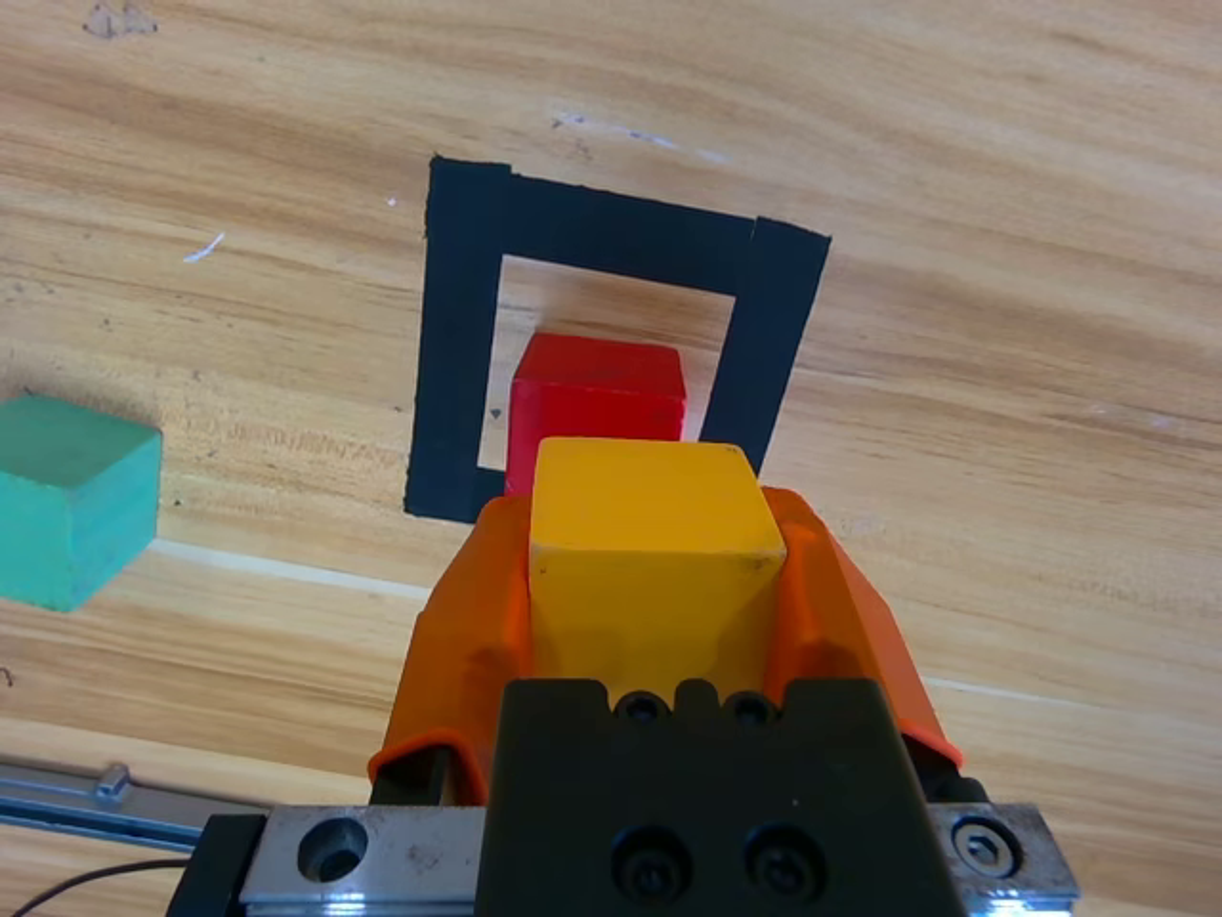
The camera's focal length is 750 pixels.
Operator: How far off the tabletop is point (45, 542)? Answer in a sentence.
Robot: It's 4.1 centimeters up.
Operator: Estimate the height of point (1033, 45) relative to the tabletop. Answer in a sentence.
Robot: It's 0.0 centimeters up.
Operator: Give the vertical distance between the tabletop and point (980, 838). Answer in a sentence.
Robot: Its height is 14.4 centimeters.
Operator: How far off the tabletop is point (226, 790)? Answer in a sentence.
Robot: Its height is 0.0 centimeters.
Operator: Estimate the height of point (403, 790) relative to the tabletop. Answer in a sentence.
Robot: It's 13.9 centimeters up.
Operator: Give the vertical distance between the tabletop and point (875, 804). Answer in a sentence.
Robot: Its height is 15.0 centimeters.
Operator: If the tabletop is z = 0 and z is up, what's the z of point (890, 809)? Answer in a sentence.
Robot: Its height is 15.0 centimeters.
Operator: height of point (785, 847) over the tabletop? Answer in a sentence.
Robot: Its height is 15.3 centimeters.
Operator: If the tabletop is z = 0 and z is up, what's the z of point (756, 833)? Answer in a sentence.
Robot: Its height is 15.3 centimeters.
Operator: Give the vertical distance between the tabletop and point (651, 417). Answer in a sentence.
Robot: It's 3.9 centimeters up.
